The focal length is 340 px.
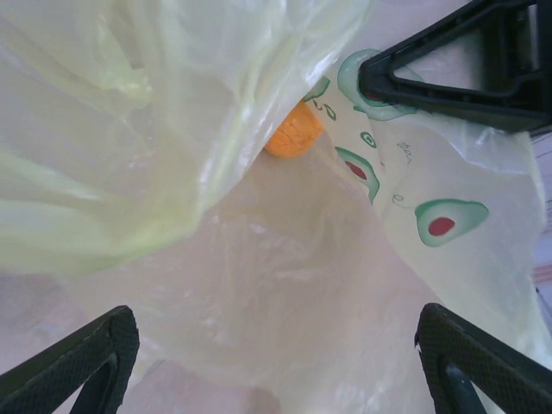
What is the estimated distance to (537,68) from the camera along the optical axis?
139mm

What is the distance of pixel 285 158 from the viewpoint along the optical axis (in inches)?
13.64

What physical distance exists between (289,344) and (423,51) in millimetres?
218

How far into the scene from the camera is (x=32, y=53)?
8.97 inches

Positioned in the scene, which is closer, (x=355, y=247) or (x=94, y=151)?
(x=94, y=151)

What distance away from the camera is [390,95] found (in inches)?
6.52

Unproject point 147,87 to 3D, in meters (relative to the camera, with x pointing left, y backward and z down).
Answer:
(0.095, -0.255, -0.089)

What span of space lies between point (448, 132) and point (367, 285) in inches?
8.04

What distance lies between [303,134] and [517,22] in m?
0.18

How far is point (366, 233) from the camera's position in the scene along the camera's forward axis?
1.219 ft

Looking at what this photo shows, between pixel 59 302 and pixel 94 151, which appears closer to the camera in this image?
pixel 59 302

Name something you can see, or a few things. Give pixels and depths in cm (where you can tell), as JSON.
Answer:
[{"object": "orange fruit", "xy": [293, 131], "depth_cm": 29.4}, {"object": "bag film", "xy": [285, 285]}]

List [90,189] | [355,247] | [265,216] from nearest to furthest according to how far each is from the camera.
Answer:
[90,189] < [265,216] < [355,247]

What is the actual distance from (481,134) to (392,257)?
9.23 inches

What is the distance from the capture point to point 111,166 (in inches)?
8.99

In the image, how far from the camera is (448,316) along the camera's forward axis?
3.27 inches

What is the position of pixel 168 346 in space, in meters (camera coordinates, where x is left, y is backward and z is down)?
(0.066, -0.212, 0.090)

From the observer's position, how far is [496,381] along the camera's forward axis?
0.212ft
